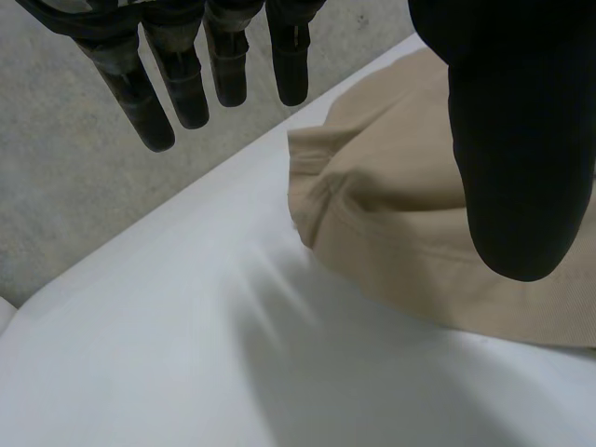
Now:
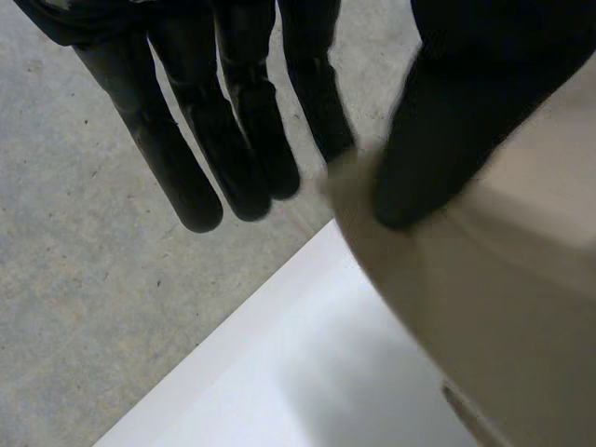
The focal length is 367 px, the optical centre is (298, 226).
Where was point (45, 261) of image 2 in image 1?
[67, 95]
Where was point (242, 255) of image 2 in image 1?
[230, 121]
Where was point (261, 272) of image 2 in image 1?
[243, 138]
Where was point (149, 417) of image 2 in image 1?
[151, 227]
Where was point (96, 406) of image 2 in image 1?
[105, 217]
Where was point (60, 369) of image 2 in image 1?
[78, 185]
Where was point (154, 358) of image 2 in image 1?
[152, 190]
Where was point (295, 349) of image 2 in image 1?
[267, 188]
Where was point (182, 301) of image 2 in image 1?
[178, 149]
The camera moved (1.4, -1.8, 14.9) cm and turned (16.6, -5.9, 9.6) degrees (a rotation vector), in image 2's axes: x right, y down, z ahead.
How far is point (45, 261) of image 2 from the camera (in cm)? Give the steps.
Match in image 1: (67, 95)
Lens distortion: small
With the camera's turn undone = (67, 95) rotated by (-16.6, 5.9, -9.6) degrees = (117, 243)
Parallax in x = 117 − 45 = 72 px
Pixels from centre = 117 − 298 = -181 px
Depth = (focal length × move right − pixels from centre × move ahead) / parallax = (367 × 1.4 − (-181) × 14.9) / 72 = (513.8 − (-2696.9)) / 72 = 3210.7 / 72 = 44.6 cm
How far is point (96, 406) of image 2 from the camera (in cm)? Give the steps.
Match in image 1: (105, 217)
Lens distortion: small
With the camera's turn undone = (105, 217) rotated by (-16.6, 5.9, -9.6) degrees = (153, 353)
Parallax in x = 153 − 96 = 57 px
Pixels from centre = 153 − 298 = -145 px
Depth = (focal length × move right − pixels from centre × move ahead) / parallax = (367 × 1.4 − (-145) × 14.9) / 57 = (513.8 − (-2160.5)) / 57 = 2674.3 / 57 = 46.9 cm
